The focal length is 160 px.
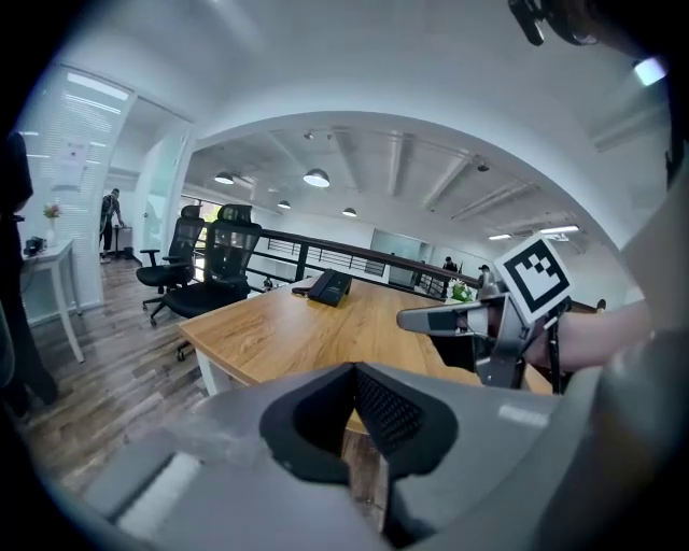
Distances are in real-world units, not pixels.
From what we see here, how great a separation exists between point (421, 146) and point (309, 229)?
4794 mm

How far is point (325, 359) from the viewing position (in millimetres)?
329

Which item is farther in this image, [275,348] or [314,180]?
[314,180]

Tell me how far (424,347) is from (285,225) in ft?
23.18

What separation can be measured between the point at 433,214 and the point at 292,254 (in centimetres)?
617.8

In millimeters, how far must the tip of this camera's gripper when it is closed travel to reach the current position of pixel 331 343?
304

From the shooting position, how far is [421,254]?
5.88m

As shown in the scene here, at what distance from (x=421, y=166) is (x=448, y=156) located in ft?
2.85

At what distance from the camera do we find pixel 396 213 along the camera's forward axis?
18.779 ft

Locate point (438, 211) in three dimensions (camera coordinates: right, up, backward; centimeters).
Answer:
(343.6, 253.8, -543.9)

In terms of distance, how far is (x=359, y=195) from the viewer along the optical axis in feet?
19.22

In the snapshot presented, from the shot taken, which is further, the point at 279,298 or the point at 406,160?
the point at 406,160

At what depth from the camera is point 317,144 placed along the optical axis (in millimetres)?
3388

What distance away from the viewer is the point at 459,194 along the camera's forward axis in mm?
4140

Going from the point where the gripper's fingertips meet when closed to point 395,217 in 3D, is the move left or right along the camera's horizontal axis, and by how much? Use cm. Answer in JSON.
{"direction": "right", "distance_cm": 178.1}

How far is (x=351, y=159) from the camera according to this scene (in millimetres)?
4058

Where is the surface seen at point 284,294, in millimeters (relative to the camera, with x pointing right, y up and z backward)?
(-247, -63, -612)

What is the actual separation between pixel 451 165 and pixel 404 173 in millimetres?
1465

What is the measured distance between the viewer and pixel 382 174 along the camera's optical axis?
4.63 m

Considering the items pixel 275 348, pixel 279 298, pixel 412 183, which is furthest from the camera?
pixel 412 183

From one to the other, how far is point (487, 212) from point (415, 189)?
259.1 centimetres

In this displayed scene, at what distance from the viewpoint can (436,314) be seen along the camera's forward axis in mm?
148

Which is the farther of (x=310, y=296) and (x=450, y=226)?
(x=450, y=226)

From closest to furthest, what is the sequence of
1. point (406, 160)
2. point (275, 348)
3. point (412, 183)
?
point (275, 348)
point (406, 160)
point (412, 183)

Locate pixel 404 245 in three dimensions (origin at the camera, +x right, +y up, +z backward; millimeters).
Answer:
(2142, 1236, -5928)

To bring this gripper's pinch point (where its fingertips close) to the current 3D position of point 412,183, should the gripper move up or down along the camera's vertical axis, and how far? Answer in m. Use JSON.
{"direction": "up", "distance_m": 3.139}

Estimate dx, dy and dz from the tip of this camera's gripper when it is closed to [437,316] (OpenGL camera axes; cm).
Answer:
(8.1, 1.5, -3.7)
